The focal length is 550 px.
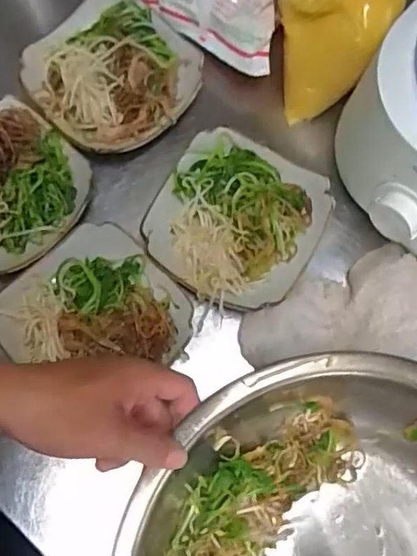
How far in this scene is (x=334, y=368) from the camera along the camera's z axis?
37.7cm

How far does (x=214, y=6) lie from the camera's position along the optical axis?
48.3cm

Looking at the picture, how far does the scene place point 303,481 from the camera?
43.2 centimetres

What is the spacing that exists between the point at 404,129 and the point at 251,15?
7.06 inches

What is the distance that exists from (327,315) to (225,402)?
0.442 feet

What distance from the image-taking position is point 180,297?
45.6 centimetres

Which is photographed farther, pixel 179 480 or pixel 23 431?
pixel 179 480

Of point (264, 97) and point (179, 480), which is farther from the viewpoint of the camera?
point (264, 97)

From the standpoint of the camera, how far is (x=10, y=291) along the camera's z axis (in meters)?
0.447

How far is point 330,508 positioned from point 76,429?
23.9 centimetres

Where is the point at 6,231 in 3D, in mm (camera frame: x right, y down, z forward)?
(-167, -37, 452)

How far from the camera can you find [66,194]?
47.1cm

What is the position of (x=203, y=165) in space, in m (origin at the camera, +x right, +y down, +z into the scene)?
(-0.005, -0.095, 0.479)

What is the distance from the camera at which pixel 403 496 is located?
0.434 m

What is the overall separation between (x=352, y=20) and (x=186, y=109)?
0.152 meters

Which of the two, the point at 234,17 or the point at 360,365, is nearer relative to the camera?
the point at 360,365

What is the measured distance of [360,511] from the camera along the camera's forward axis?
0.436 metres

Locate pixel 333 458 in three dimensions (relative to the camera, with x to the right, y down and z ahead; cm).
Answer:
(10.1, 14.8, 44.0)

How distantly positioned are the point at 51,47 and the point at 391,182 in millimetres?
312

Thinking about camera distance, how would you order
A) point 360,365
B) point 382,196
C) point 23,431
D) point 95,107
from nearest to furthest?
point 23,431 → point 360,365 → point 382,196 → point 95,107

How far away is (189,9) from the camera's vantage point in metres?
0.508

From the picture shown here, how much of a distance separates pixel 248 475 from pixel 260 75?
0.345m

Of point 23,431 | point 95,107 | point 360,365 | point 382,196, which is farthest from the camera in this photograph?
point 95,107
